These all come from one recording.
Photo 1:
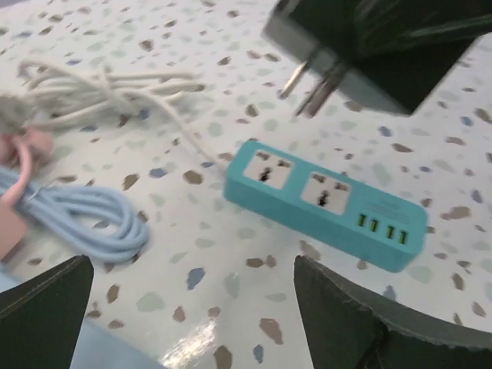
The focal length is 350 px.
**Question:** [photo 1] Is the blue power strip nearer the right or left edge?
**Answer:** right

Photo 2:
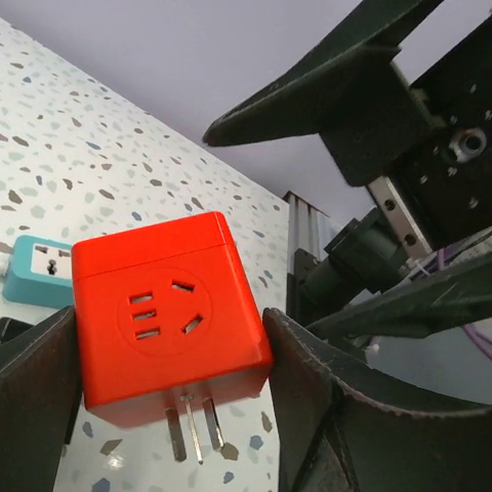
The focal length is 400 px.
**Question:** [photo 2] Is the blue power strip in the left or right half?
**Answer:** left

